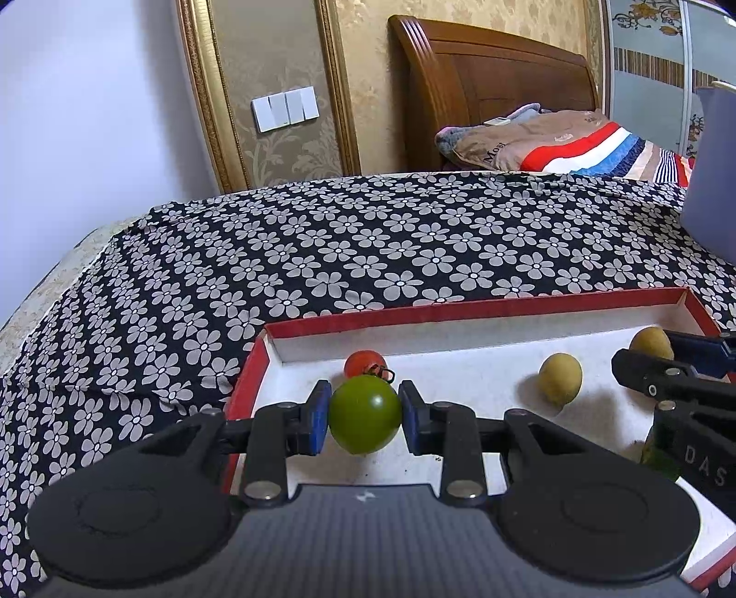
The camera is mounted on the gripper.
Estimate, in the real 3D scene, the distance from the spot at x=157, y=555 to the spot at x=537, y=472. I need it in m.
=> 0.074 m
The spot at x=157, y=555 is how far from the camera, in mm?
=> 37 mm
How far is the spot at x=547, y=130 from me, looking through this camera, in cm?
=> 101.0 cm
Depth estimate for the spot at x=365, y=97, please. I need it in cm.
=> 91.7 cm
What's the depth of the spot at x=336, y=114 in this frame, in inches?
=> 33.6 in
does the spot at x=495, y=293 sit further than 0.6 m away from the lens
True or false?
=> false
